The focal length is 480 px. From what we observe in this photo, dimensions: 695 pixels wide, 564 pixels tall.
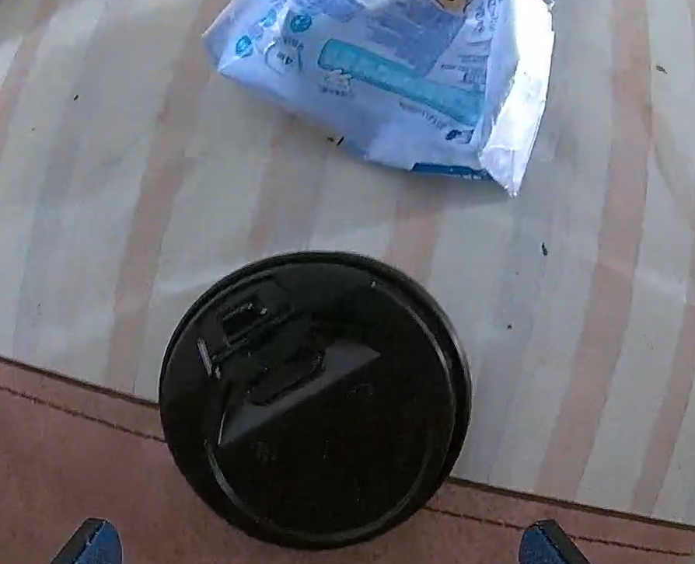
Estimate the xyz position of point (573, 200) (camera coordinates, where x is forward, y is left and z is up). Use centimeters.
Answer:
(13.6, -6.9, 2.8)

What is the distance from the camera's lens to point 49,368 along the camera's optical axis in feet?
0.466

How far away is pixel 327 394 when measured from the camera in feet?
0.404

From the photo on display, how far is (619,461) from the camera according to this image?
0.130 m

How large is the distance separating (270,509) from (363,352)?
5.1 cm

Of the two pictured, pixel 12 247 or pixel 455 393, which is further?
pixel 12 247

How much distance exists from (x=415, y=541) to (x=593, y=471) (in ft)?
0.203

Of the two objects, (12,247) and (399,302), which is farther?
(12,247)

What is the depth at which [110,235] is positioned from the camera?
142mm

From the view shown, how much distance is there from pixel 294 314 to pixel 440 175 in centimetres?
5.9

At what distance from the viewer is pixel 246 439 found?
0.123 metres

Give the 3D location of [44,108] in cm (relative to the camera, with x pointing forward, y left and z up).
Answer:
(14.7, 10.9, 7.2)

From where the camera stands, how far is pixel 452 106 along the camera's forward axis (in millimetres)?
117

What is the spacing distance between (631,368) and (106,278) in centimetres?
16.9

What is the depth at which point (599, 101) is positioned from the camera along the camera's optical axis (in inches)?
5.44

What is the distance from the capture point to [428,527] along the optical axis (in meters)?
0.131

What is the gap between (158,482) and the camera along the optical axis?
0.136 metres

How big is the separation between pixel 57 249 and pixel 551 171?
0.161 meters

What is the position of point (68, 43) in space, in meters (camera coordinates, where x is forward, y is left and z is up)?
(0.148, 0.103, 0.100)

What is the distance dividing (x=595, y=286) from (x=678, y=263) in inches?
1.40
